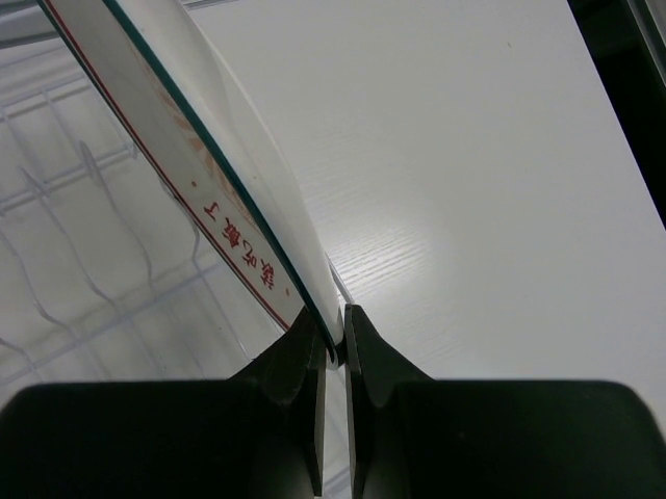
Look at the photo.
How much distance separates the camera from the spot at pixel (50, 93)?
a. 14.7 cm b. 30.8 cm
b. 30.8 cm

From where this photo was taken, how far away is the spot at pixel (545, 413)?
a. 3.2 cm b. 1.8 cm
a. 3.2 cm

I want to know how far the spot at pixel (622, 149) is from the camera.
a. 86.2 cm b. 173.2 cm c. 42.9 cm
c. 42.9 cm

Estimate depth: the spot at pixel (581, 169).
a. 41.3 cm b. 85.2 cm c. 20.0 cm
a. 41.3 cm

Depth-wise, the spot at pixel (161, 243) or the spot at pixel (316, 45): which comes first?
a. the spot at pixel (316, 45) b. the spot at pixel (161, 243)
b. the spot at pixel (161, 243)

